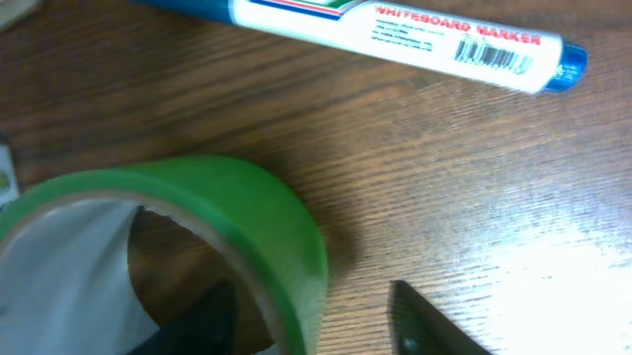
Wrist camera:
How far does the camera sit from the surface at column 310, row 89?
~11.0 cm.
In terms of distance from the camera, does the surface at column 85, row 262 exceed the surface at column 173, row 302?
Nope.
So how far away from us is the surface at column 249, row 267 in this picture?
~6.6 cm.
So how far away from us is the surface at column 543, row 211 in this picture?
~10.6 cm.
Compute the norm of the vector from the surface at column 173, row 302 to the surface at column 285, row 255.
~8.0 cm.
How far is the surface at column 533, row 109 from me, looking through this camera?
~10.2 cm.
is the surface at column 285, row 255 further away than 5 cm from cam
Yep.
